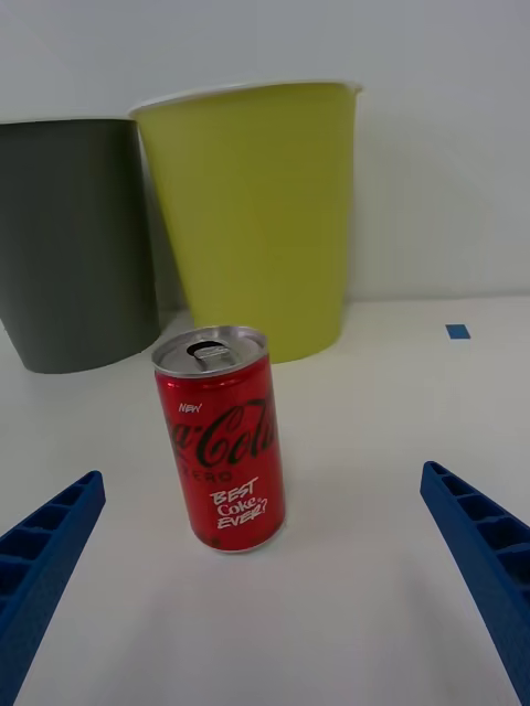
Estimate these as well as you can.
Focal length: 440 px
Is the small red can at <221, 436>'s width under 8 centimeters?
yes
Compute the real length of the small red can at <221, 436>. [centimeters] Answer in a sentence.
Measured end to end, the small red can at <221, 436> is approximately 11.1 centimeters.
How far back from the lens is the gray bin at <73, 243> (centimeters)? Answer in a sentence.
The range from the camera to the gray bin at <73, 243> is 39.0 centimeters.
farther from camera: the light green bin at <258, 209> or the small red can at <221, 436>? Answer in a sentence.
Seen from the camera, of the light green bin at <258, 209> and the small red can at <221, 436> the further one is the light green bin.
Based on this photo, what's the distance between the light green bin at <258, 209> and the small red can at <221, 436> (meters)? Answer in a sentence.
As the crow flies, the light green bin at <258, 209> to the small red can at <221, 436> is 0.221 meters.
